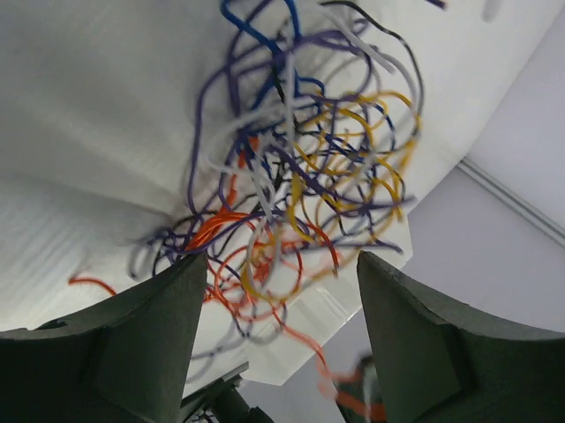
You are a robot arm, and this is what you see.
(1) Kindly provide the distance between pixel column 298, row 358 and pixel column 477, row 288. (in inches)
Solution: 23.4 inches
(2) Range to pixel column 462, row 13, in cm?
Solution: 19.7 centimeters
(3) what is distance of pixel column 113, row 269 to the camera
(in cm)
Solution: 13.5 centimeters
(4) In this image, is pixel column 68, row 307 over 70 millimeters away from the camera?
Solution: yes
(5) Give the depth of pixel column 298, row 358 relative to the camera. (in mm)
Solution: 519 millimeters
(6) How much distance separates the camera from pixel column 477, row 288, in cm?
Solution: 88.0 centimeters
